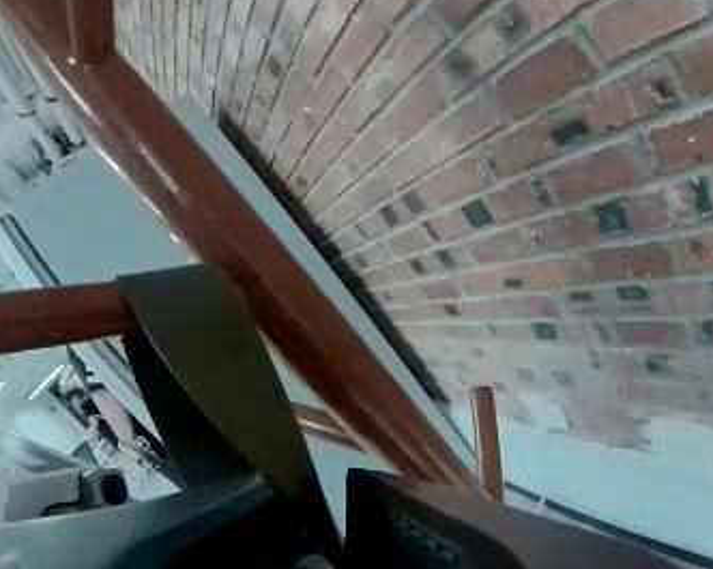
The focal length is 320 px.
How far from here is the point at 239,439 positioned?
83mm

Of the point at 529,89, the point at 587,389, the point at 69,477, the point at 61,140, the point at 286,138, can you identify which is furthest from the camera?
the point at 61,140

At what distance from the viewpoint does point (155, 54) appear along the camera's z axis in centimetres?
76.1

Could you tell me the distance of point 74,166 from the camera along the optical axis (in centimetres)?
52.5

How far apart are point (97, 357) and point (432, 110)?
28.19 inches

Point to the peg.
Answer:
(33, 318)

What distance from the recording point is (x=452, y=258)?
0.574 m

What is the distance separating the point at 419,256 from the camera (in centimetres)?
63.2

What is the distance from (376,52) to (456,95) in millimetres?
125

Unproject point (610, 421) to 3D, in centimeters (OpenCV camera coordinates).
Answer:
(49.2, 24.7, 50.4)

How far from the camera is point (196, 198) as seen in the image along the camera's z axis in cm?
9.4

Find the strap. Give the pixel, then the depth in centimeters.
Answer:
[207, 385], 8.4 centimeters

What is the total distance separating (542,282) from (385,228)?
1.017 ft

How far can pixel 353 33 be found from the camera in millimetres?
393

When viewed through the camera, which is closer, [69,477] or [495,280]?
[69,477]

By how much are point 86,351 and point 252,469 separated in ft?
2.133

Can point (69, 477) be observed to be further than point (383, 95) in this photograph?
No

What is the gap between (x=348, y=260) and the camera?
2.770 feet

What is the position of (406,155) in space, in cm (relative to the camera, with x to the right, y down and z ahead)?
(7.9, -20.0, 49.1)
